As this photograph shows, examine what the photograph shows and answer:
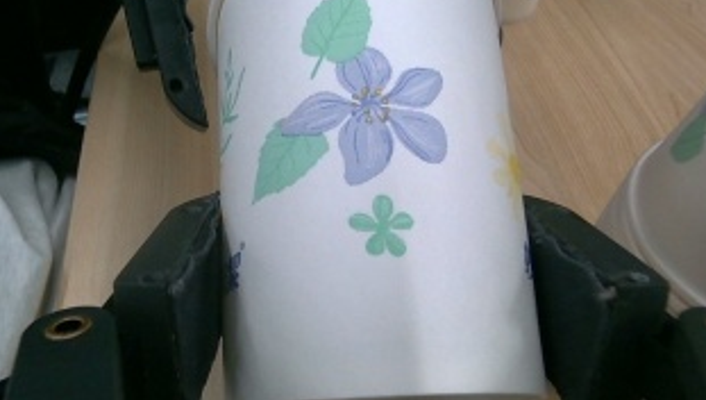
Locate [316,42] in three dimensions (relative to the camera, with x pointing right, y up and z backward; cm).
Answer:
(-0.6, 2.7, -8.3)

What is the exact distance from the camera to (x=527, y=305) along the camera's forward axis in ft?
0.26

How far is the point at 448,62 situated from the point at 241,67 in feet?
0.12

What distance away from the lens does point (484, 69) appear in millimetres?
89

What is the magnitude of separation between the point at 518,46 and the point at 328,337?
0.31 meters

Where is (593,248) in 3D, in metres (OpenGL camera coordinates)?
(0.037, -0.008, -0.078)

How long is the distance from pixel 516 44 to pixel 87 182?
0.28 metres

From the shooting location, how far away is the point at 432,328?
0.231 ft

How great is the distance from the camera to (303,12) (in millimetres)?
85

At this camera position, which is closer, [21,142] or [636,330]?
[636,330]

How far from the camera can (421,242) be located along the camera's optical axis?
0.242ft

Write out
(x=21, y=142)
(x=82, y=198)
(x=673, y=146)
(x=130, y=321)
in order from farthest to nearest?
1. (x=21, y=142)
2. (x=82, y=198)
3. (x=673, y=146)
4. (x=130, y=321)

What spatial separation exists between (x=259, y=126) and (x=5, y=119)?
0.30 metres

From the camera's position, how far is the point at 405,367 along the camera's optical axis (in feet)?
0.23

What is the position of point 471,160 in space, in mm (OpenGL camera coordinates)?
(19, 6, -81)

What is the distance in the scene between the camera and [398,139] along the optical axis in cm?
7.8

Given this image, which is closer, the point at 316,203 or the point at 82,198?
the point at 316,203

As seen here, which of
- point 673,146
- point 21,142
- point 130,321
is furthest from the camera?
point 21,142

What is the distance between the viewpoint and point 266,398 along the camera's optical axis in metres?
0.07

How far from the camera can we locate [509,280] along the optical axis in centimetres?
7.9

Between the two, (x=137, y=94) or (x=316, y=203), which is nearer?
(x=316, y=203)

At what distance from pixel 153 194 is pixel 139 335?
8.70 inches
